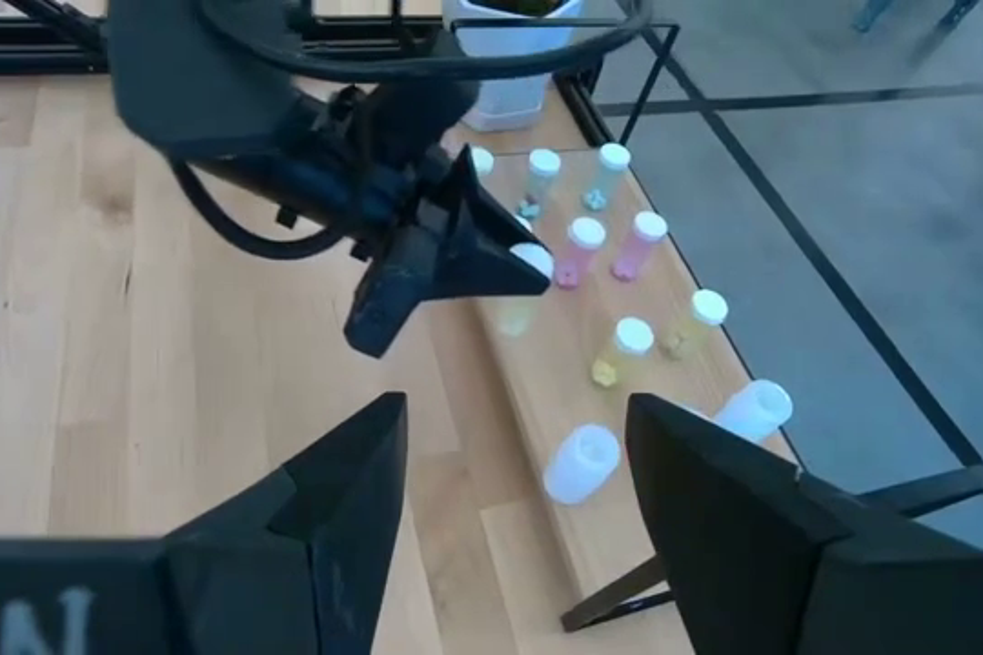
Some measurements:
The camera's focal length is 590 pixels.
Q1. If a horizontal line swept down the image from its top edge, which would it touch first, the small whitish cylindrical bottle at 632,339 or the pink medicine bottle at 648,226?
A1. The pink medicine bottle

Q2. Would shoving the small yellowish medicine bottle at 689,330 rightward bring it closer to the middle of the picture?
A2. No

